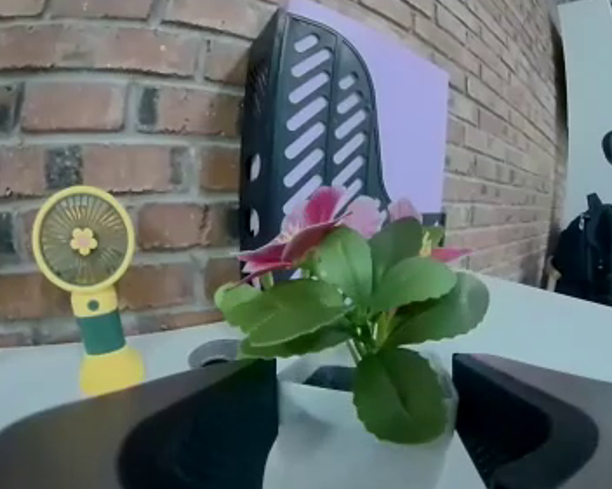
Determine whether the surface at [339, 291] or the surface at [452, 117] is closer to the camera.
The surface at [339, 291].

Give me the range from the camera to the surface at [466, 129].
Around 0.458 m.

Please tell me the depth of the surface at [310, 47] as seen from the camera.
Around 0.203 m.

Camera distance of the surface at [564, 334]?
Around 0.212 m.

